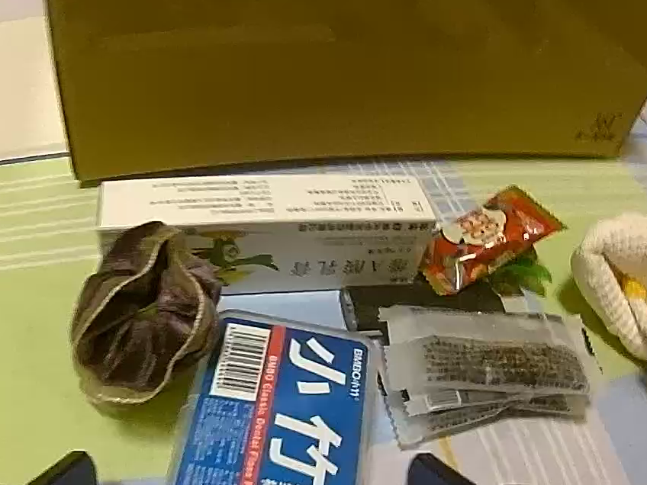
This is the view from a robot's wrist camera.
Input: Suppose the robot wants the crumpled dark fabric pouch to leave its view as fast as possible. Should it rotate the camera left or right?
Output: Right.
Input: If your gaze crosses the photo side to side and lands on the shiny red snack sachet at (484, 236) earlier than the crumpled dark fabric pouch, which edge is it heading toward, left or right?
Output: Left.
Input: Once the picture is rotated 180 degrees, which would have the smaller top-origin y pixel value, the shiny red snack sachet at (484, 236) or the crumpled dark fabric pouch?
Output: The crumpled dark fabric pouch.
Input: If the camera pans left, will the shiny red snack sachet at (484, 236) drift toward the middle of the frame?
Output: No.
